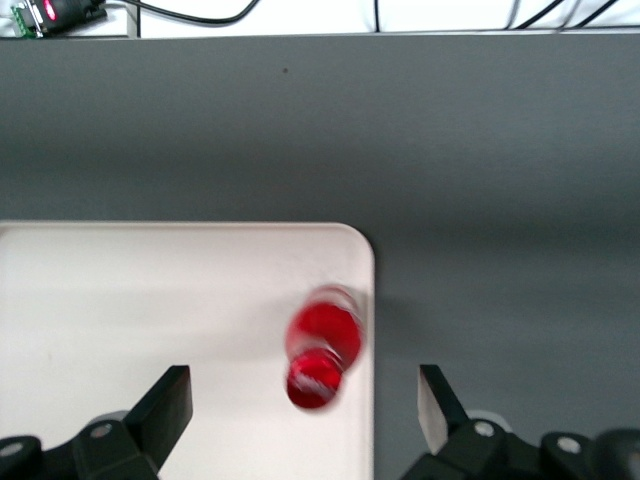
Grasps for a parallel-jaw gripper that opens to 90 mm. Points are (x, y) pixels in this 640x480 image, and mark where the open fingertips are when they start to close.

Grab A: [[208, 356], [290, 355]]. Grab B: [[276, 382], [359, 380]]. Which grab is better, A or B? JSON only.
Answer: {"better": "B", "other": "finger_hits_object"}

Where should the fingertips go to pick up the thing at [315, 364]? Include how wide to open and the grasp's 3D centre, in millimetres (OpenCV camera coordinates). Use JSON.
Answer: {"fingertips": [[271, 356], [361, 372]], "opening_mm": 48, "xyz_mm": [-4, 66, 204]}

